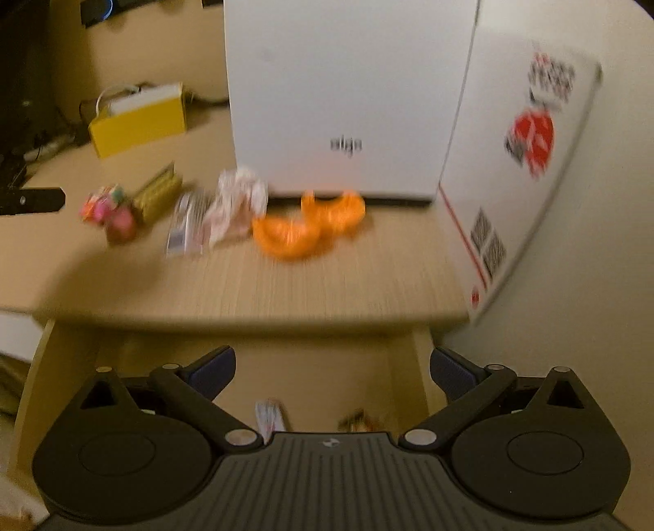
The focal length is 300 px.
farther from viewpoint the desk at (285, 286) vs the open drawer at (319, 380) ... open drawer
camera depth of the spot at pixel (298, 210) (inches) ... 12
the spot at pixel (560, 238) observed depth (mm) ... 140
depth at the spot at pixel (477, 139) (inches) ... 8
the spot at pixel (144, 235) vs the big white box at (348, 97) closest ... big white box at (348, 97)
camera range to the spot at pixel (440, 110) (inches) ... 9
